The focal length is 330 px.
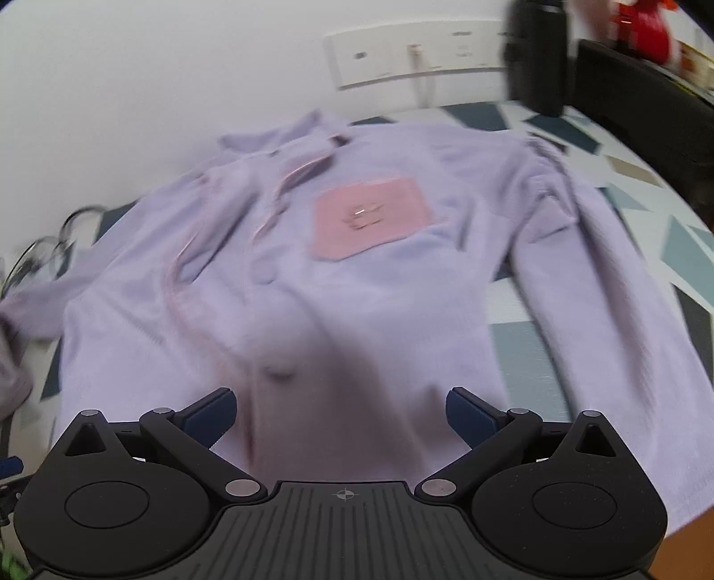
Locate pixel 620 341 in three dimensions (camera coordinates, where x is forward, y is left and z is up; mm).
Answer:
(191, -214, -20)

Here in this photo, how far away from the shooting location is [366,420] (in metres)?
0.199

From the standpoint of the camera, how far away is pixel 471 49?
0.403 meters

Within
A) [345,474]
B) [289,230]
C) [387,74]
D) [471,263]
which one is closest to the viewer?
[345,474]

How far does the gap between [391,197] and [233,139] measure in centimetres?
31.9

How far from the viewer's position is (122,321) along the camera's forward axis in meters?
0.309

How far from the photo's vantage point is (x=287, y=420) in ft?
0.688

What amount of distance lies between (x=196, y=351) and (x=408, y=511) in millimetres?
250

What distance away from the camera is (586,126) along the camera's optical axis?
0.388 meters

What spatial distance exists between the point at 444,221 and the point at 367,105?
330mm

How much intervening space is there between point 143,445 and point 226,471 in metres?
0.034

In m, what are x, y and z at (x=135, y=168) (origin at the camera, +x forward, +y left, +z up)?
(0.483, 0.372, 0.263)

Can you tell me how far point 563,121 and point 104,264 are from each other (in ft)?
2.454

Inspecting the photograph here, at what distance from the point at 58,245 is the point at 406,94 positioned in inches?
29.76

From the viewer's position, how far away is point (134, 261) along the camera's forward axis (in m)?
0.363

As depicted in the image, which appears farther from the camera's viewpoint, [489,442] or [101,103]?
[101,103]

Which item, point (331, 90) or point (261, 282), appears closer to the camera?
point (261, 282)

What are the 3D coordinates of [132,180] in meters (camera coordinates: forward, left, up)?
(0.499, 0.387, 0.247)

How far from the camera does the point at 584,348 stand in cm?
19.9

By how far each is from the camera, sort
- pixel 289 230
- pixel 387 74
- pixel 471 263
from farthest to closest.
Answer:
pixel 387 74 > pixel 289 230 > pixel 471 263

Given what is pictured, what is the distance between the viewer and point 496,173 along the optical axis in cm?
31.9

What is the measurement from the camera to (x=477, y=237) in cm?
27.1

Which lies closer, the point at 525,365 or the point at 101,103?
the point at 525,365
